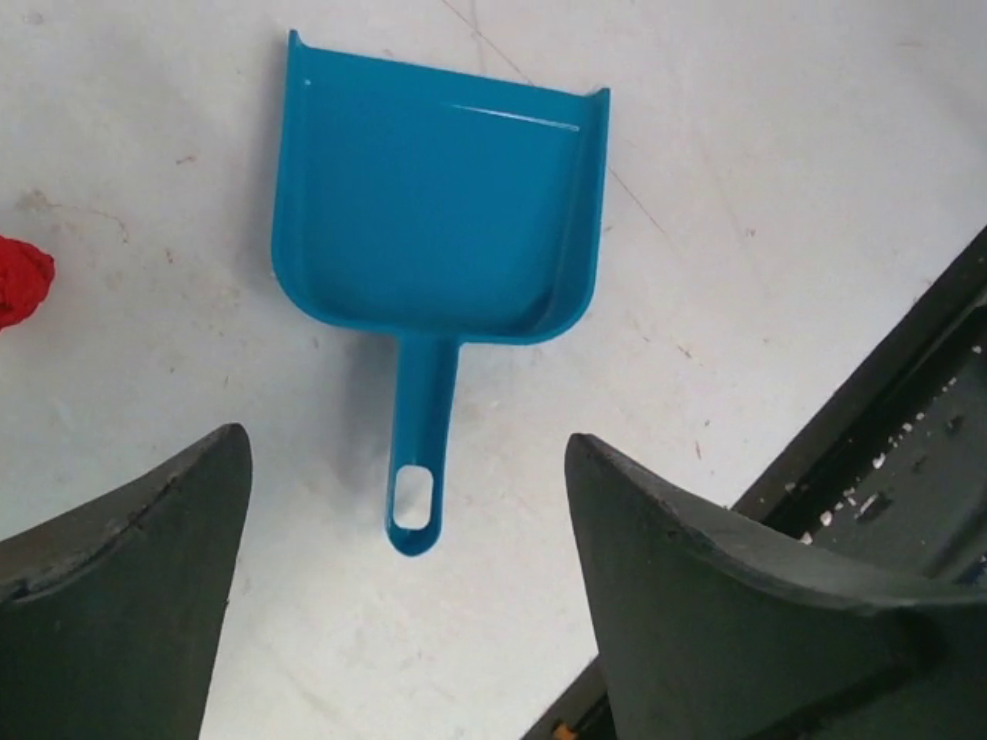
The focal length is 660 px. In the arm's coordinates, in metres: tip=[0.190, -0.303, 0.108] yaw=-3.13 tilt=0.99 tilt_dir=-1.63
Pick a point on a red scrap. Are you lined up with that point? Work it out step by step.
Red scrap: at (0, 265)
Where the gripper would land if it went straight down: (375, 448)
Gap right in the image ≈ -0.121 m
Gap up in the image ≈ 0.057 m
Image right, in the arm's axes = (cos(yaw), sin(yaw)) = (cos(-3.13), sin(-3.13)) = (-1.000, -0.012)
Image up, in the arm's axes = (-sin(yaw), cos(yaw)) = (0.012, -1.000)
Move = gap right · image right + gap up · image up = -0.121 · (-1.000, -0.012) + 0.057 · (0.012, -1.000) = (0.122, -0.056) m
Goal = tip + move = (0.190, -0.303) + (0.122, -0.056) = (0.312, -0.359) m
Length of the move = √(0.122² + (-0.056)²) = 0.134 m
Lined up (within 0.02 m)? 0.134 ≥ 0.02, so no
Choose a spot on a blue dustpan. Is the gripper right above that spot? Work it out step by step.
Blue dustpan: at (446, 165)
Where the gripper would land if it went straight down: (375, 448)
Gap right in the image ≈ 0.027 m
Gap up in the image ≈ 0.110 m
Image right, in the arm's axes = (cos(yaw), sin(yaw)) = (cos(-3.13), sin(-3.13)) = (-1.000, -0.012)
Image up, in the arm's axes = (-sin(yaw), cos(yaw)) = (0.012, -1.000)
Move = gap right · image right + gap up · image up = 0.027 · (-1.000, -0.012) + 0.110 · (0.012, -1.000) = (-0.026, -0.110) m
Goal = tip + move = (0.190, -0.303) + (-0.026, -0.110) = (0.164, -0.413) m
Length of the move = √((-0.026)² + (-0.110)²) = 0.113 m
Lined up (within 0.02 m)? 0.113 ≥ 0.02, so no
